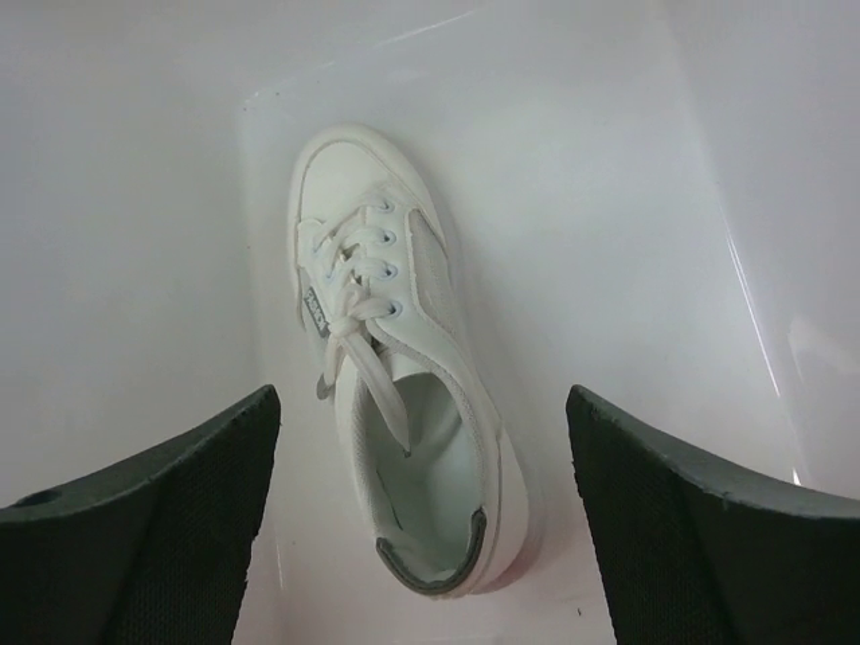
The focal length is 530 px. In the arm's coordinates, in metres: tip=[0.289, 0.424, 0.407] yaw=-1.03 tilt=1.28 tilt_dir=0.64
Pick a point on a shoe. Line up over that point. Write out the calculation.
Shoe: pixel (395, 390)
Where the gripper would land: (465, 430)
Gap right in the image: about -0.024 m
Gap up in the image: about 0.016 m
Image right, in the arm's axes = (cos(yaw), sin(yaw)) = (cos(-1.03), sin(-1.03)) = (0.515, -0.857)
Image up, in the arm's axes = (-sin(yaw), cos(yaw)) = (0.857, 0.515)
Move = gap right * image right + gap up * image up = -0.024 * (0.515, -0.857) + 0.016 * (0.857, 0.515) = (0.001, 0.029) m
Goal = tip + move = (0.289, 0.424) + (0.001, 0.029) = (0.290, 0.453) m
Distance to move = sqrt(0.001^2 + 0.029^2) = 0.029 m
Lined up before the move (within 0.02 m)? 0.029 >= 0.02, so no
